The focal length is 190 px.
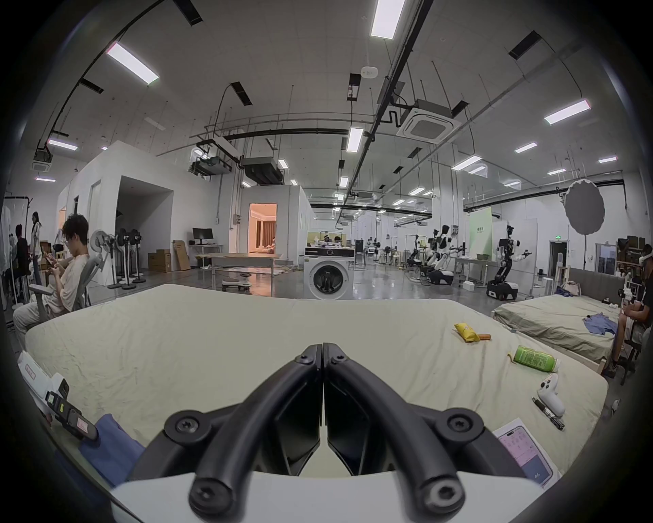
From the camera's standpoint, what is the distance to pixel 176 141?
545.3cm

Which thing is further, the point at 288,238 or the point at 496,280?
the point at 288,238

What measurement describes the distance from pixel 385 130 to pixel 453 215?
401.8cm

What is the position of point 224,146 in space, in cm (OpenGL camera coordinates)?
(-266.3, 300.3, -401.6)

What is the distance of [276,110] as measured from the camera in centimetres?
489.9

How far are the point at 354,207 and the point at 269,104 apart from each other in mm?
5518

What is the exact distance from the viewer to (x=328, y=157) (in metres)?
8.481

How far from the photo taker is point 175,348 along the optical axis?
43.2 centimetres

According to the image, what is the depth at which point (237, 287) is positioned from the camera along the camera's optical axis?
327.3cm

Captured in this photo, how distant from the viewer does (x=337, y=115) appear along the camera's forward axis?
509.5 centimetres

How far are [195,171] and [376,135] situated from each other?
6756 millimetres

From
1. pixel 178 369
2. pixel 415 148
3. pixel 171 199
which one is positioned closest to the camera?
pixel 178 369

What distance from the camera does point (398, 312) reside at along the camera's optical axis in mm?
885

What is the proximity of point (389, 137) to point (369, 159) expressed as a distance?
2.047 metres

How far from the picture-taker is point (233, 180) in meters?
6.142

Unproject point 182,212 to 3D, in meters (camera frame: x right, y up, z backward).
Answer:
(-4.363, 1.502, -4.660)

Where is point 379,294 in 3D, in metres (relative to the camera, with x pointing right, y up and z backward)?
(1.021, -0.618, -3.626)

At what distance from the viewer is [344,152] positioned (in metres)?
8.066

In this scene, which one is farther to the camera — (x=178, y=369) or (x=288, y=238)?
(x=288, y=238)

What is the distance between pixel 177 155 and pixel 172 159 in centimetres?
34.3

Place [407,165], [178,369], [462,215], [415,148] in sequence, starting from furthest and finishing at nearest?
[407,165] → [415,148] → [462,215] → [178,369]

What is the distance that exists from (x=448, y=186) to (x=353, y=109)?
444.0cm

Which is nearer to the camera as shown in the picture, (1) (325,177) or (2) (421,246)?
(2) (421,246)
